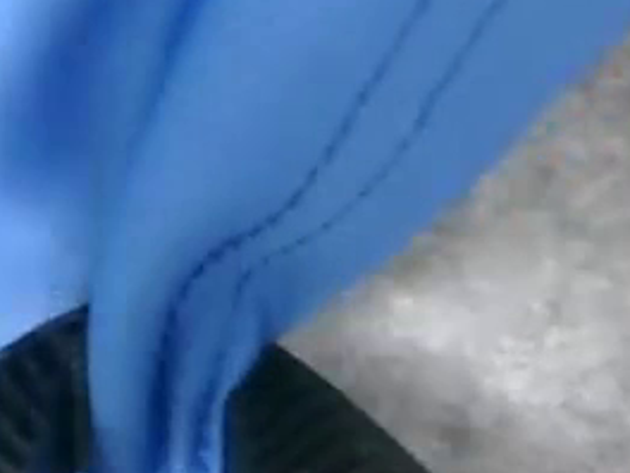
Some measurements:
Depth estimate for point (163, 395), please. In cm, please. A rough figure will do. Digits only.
12
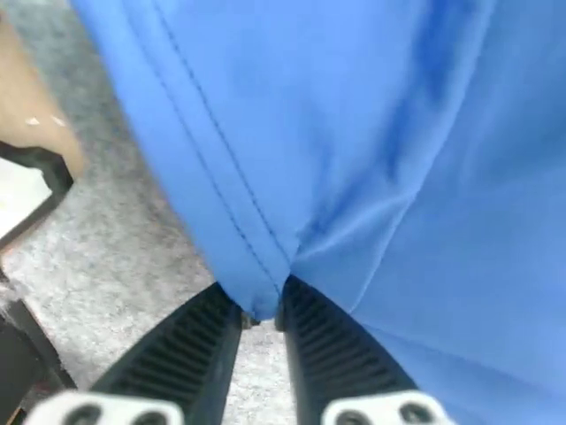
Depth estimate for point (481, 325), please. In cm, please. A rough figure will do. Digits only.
15
